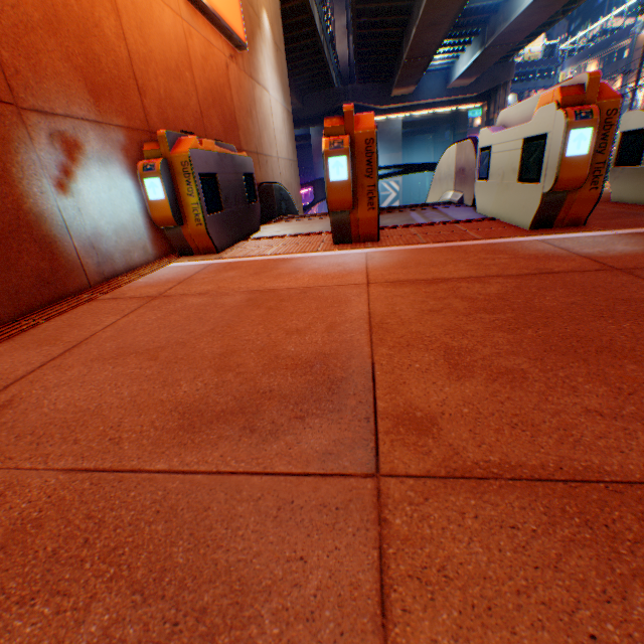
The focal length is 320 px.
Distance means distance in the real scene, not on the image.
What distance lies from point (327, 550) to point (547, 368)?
3.09 ft

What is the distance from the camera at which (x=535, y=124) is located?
116 inches

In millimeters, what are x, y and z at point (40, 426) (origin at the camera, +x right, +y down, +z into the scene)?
(-949, 352, 1087)

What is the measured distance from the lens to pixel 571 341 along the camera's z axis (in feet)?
4.09

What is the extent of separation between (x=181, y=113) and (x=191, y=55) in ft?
3.49

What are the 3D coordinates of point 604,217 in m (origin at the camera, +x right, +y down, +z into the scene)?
(3.00, -1.11, 3.42)

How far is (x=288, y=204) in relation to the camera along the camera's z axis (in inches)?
306

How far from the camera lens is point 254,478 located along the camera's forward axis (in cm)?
81

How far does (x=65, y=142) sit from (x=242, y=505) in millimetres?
3159

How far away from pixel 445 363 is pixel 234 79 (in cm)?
711

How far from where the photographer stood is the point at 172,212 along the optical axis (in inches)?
125

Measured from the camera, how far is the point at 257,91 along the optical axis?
7371mm

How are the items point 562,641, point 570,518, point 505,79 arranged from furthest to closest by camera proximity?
point 505,79 → point 570,518 → point 562,641

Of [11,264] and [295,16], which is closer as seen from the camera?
[11,264]

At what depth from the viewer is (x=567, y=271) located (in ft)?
6.55

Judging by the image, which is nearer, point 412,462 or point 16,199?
point 412,462

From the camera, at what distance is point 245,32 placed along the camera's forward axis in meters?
6.17

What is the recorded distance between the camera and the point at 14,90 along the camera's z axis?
2.18 m

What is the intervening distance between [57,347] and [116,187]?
2.03 m

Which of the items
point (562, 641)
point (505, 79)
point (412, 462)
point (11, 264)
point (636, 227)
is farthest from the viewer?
point (505, 79)

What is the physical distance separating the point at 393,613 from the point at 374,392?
60 cm

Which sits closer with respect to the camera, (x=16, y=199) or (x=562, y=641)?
(x=562, y=641)

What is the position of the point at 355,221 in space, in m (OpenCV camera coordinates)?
(0.34, -1.00, 3.20)
